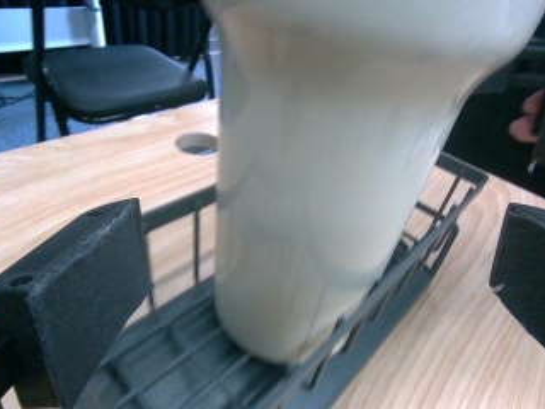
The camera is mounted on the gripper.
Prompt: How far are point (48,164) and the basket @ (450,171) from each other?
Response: 343 mm

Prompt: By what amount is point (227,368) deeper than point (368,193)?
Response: 54 mm

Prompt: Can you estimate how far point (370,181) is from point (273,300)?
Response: 62 mm

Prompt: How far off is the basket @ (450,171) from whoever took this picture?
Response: 239 mm

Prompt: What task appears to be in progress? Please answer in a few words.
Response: Placing a container into, or removing it from, a basket.

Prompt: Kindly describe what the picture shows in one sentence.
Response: A tall, pale, cup-like container stands in a dark wire basket on a light wooden table, with black gripper jaws on either side and a black chair in the background.

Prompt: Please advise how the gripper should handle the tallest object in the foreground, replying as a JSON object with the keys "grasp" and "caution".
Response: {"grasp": "Close the jaws evenly on opposite sides of the body and keep it upright.", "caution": "Use gentle force and lift it straight up to clear the surrounding wire rim."}

